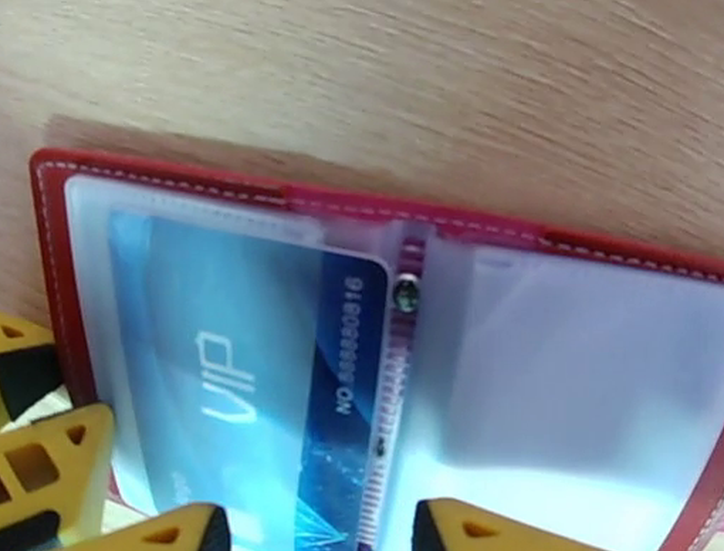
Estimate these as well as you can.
The spot at [562, 77] sits 8.4cm from the camera.
The spot at [298, 375] sits 10.9cm from the camera.
The spot at [239, 290] sits 10.5cm from the camera.
The spot at [361, 398] sits 10.8cm from the camera.
